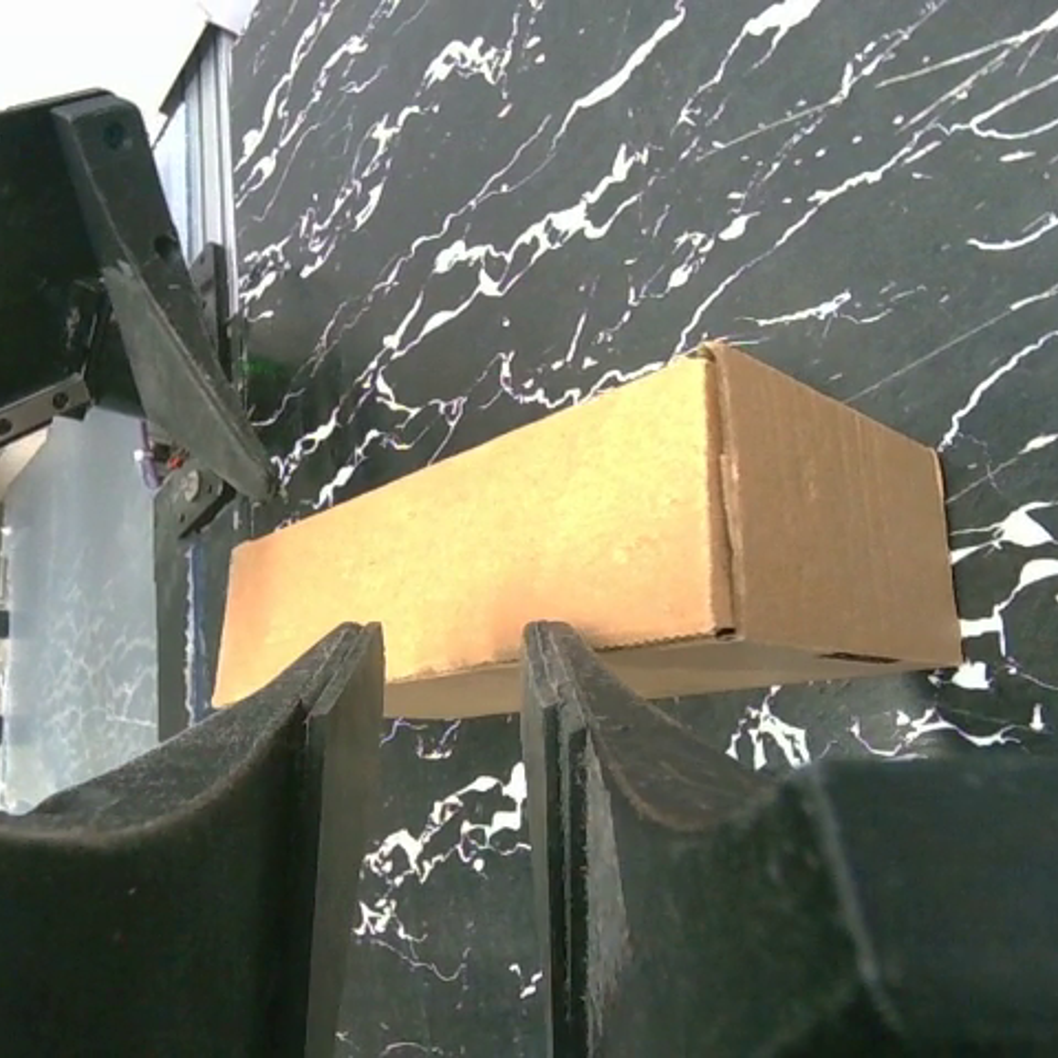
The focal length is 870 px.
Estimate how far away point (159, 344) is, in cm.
26.7
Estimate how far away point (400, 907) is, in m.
0.325
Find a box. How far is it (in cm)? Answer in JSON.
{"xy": [721, 523], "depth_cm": 14.0}
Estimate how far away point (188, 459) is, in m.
0.549
